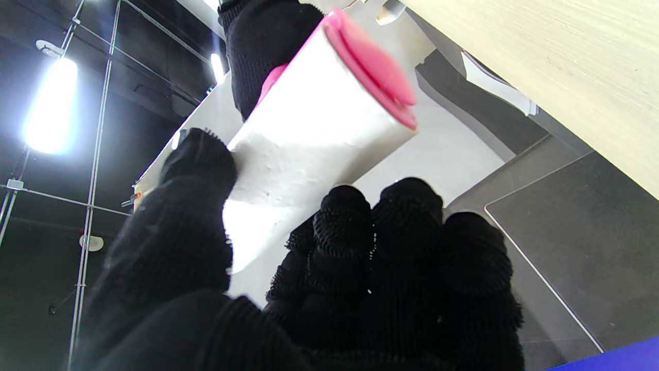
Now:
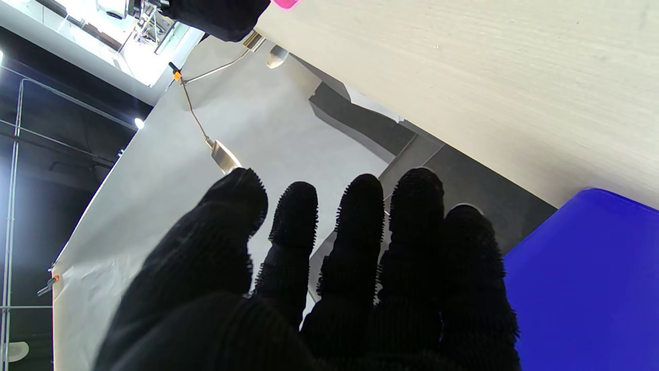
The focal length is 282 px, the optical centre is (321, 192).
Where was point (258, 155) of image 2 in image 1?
hidden
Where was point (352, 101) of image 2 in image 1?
[468, 78]
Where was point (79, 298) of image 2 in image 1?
hidden
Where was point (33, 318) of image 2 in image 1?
[109, 220]
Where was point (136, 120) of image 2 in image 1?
[211, 55]
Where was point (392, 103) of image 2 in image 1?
[544, 96]
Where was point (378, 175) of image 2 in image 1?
[485, 173]
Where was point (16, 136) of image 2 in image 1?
[110, 54]
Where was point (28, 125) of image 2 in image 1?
[119, 45]
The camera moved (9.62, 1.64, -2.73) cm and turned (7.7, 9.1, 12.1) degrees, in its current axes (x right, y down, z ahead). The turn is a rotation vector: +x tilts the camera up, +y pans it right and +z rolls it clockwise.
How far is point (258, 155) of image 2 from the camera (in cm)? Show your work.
Match in image 1: hidden, so can't triangulate
Estimated depth ≈ 83.6 cm
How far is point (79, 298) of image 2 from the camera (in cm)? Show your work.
Match in image 1: hidden, so can't triangulate
Estimated depth ≈ 92.1 cm
